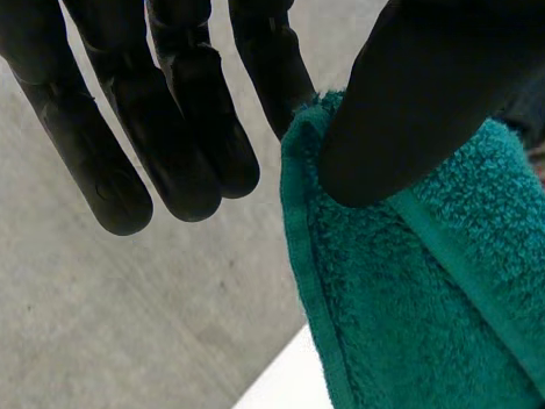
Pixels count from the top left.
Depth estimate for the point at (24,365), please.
58.1 centimetres
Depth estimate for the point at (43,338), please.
59.9 centimetres
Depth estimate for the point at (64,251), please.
63.6 centimetres
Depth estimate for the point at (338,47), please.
96.7 centimetres
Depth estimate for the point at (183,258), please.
71.6 centimetres
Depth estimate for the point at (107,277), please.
65.6 centimetres
